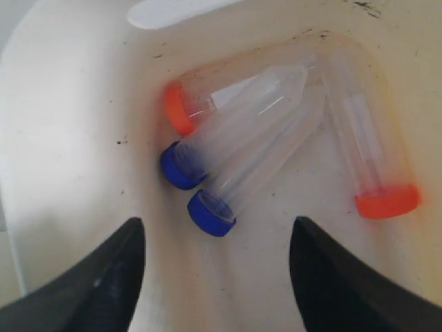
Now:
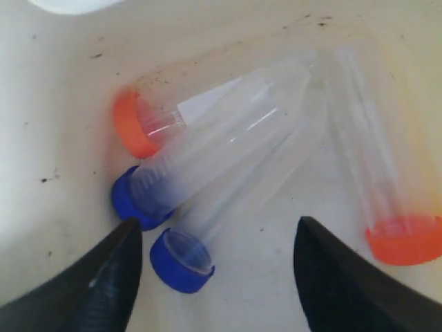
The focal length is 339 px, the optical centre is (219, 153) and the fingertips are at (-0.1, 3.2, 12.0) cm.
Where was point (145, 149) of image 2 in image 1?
[186, 127]
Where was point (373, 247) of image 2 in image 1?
[358, 209]
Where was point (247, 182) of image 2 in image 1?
[262, 156]
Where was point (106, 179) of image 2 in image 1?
[156, 150]
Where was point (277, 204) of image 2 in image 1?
[285, 175]
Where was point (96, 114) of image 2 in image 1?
[152, 99]
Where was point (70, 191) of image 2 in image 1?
[134, 153]
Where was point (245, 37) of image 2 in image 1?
[264, 44]
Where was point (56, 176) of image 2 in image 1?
[126, 141]
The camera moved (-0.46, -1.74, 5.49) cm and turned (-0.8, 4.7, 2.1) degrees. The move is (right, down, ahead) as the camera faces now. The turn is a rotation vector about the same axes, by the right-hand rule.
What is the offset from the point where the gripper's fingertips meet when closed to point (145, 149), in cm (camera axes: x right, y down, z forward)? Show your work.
Match in image 1: (186, 127)
Lens distortion: small
Corrected for the turn = (186, 127) rotated by (0.8, -4.7, -2.1) degrees = (157, 124)
Disparity in y = 124 − 149 = -25 px
Pixels from centre = 124 − 153 = -29 px
Depth = (focal length × move down − pixels from centre × move ahead) ÷ disparity = (339 × (-1.74) − (-29) × 5.49) ÷ (-25) = (-589.86 − (-159.21)) ÷ (-25) = -430.65 ÷ (-25) = 17.2 cm
Right of the camera = (x − centre x) × depth ÷ focal length = (145 − 219) × 17.2 ÷ 339 = -3.8 cm
Down from the camera = (y − centre y) × depth ÷ focal length = (149 − 153) × 17.2 ÷ 339 = -0.2 cm
Offset = (right, down, depth) − fingertips = (-3.8, -0.2, 17.2) − (-0.1, 3.2, 12.0) = (-3.7, -3.4, 5.2) cm
Would the fingertips close on that exact spot? no
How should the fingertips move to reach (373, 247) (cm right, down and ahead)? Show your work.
Match in image 1: (358, 209)
Lens distortion: small
Corrected for the turn = (358, 209) rotated by (0.8, -4.7, -2.1) degrees = (328, 198)
Disparity in y = 198 − 247 = -49 px
Pixels from centre = 198 − 153 = 45 px
Depth = (focal length × move down − pixels from centre × move ahead) ÷ disparity = (339 × (-1.74) − 45 × 5.49) ÷ (-49) = (-589.86 − 247.05) ÷ (-49) = -836.91 ÷ (-49) = 17.1 cm
Right of the camera = (x − centre x) × depth ÷ focal length = (373 − 219) × 17.1 ÷ 339 = 7.8 cm
Down from the camera = (y − centre y) × depth ÷ focal length = (247 − 153) × 17.1 ÷ 339 = 4.7 cm
Offset = (right, down, depth) − fingertips = (7.8, 4.7, 17.1) − (-0.1, 3.2, 12.0) = (7.9, 1.5, 5.1) cm
Would the fingertips close on that exact spot? no
